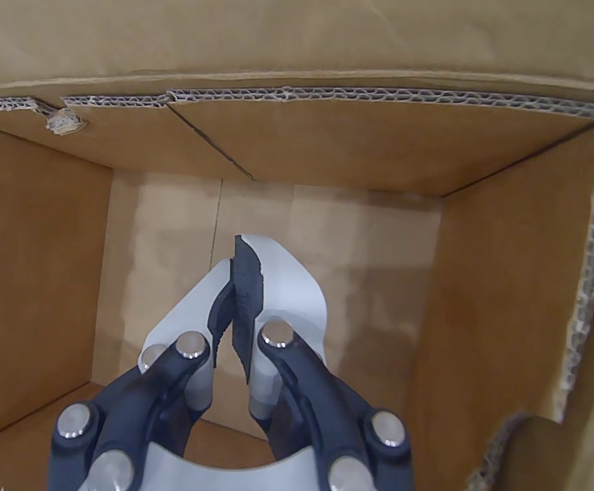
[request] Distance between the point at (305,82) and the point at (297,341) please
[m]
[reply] 0.079 m
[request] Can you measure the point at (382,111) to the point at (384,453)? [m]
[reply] 0.099 m
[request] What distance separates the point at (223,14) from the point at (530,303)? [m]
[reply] 0.139 m
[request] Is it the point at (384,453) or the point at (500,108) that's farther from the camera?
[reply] The point at (500,108)
